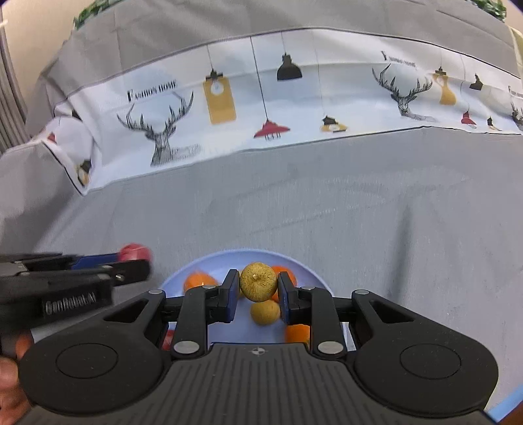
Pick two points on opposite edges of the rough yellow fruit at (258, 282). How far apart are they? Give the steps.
True size: about 2.3 cm
Opposite edges: (258, 262), (258, 302)
Size in the image = 302 - 262 = 40 px
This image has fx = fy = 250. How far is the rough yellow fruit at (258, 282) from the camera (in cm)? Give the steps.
Distance = focal length * true size / size in the image = 250 * 2.3 / 40 = 14.4 cm
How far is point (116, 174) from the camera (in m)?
0.501
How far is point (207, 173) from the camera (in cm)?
43.8
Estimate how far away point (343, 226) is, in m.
0.310
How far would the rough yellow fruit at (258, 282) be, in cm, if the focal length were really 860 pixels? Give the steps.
Distance = focal length * true size / size in the image = 860 * 2.3 / 40 = 49.4 cm
